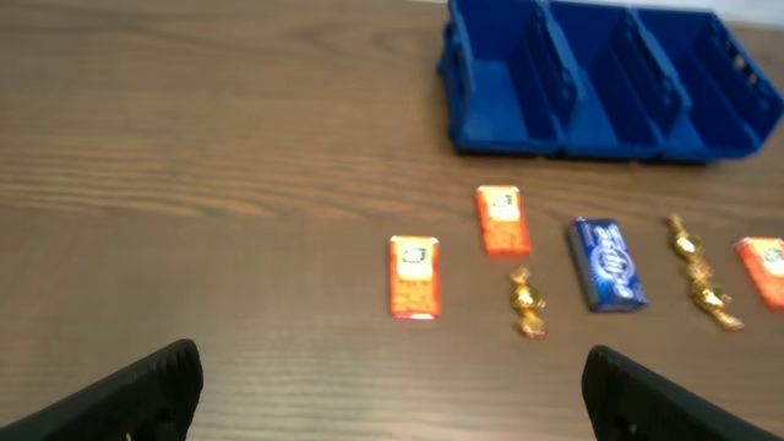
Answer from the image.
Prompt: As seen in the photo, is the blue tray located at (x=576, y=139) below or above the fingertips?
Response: above

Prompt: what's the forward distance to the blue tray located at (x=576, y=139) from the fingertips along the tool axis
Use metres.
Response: 0.313

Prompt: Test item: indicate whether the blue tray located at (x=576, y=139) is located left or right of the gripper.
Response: right

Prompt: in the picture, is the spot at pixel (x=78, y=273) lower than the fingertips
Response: no

